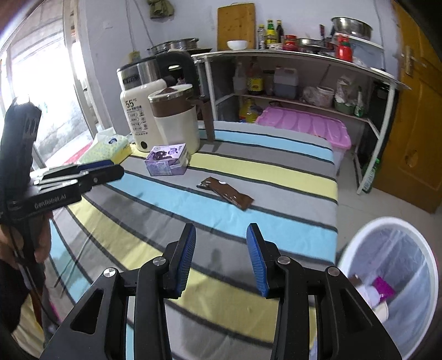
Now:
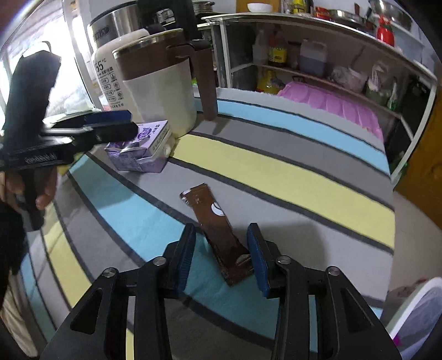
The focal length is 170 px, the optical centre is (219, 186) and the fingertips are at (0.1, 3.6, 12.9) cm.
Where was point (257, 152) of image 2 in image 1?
[241, 159]
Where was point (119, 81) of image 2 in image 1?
[146, 116]
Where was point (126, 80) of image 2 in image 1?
[158, 117]
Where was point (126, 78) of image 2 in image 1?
[157, 116]
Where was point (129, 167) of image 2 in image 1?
[162, 172]
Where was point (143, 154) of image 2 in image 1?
[174, 163]
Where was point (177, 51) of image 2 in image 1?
[191, 102]
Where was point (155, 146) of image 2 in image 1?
[181, 158]
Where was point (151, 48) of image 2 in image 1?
[175, 99]
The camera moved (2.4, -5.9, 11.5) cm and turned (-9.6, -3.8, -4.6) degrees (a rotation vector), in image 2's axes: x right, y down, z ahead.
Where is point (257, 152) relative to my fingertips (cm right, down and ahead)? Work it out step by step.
Match in image 1: (241, 159)
Lens distortion: small
Without the rotation = (241, 159) rotated by (9.6, 3.8, 4.6) degrees = (257, 131)
Parallax in y = 131 - 152 = -21 px
Pixels from centre = 131 - 186 = -55 px
Depth = (focal length * move down - pixels from centre * move ahead) / parallax = (170 * (-5.9) - (-55) * 11.5) / (-21) = (-1003 - (-632.5)) / (-21) = -370.5 / (-21) = 17.6 cm
Right of the camera = (x - centre x) * depth / focal length = (257 - 219) * 17.6 / 170 = 3.9 cm
Down from the camera = (y - centre y) * depth / focal length = (152 - 186) * 17.6 / 170 = -3.5 cm
From the fingertips = (right, down, depth) - fingertips = (3.9, -3.5, 17.6) - (0.1, 3.6, 12.9) = (3.8, -7.1, 4.7) cm
If I closed now, would that point be between the fingertips? no
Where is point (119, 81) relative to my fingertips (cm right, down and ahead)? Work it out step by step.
Match in image 1: (146, 116)
Lens distortion: too large to triangulate
Depth by eye ≈ 18.3 cm
Right of the camera ≈ -14.8 cm
Down from the camera ≈ -15.3 cm
From the fingertips = (right, down, depth) - fingertips = (-14.8, -15.3, 18.3) - (0.1, 3.6, 12.9) = (-14.9, -18.9, 5.4) cm
If I closed now, would that point be between the fingertips? no
